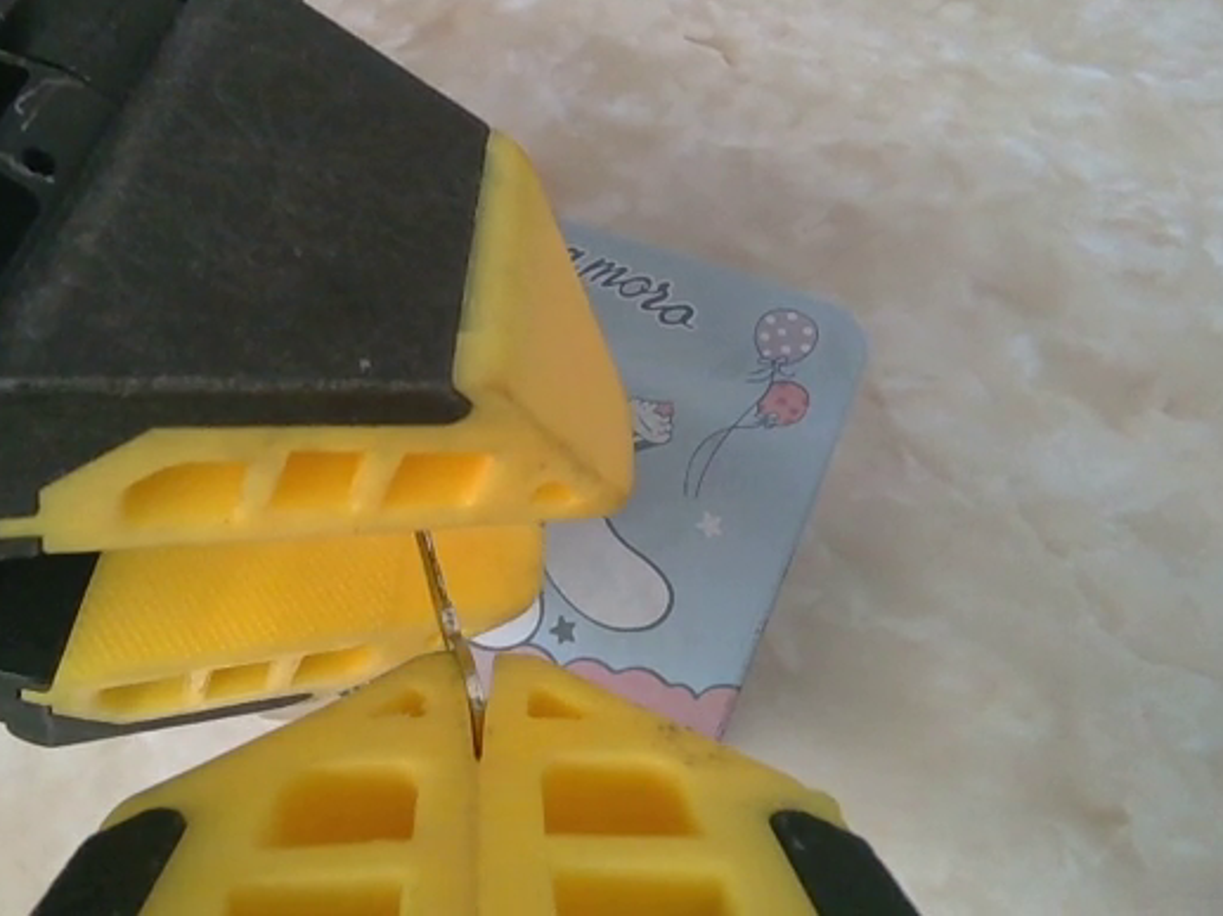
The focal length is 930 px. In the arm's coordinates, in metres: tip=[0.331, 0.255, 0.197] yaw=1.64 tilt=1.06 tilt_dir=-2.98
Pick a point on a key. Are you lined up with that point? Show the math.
Key: at (455, 633)
Where the gripper would land if lowered straight down: (585, 884)
Error right in the image ≈ -0.005 m
Error up in the image ≈ 0.013 m
Image right, in the arm's axes = (cos(yaw), sin(yaw)) = (cos(1.64), sin(1.64)) = (-0.069, 0.998)
Image up, in the arm's axes = (-sin(yaw), cos(yaw)) = (-0.998, -0.069)
Move = error right × image right + error up × image up = -0.005 × (-0.069, 0.998) + 0.013 × (-0.998, -0.069) = (-0.013, -0.006) m
New position = tip + move = (0.331, 0.255) + (-0.013, -0.006) = (0.318, 0.249) m
Distance to move = √((-0.013)² + (-0.006)²) = 0.014 m
Lined up (within 0.02 m)? 0.014 < 0.02, so yes
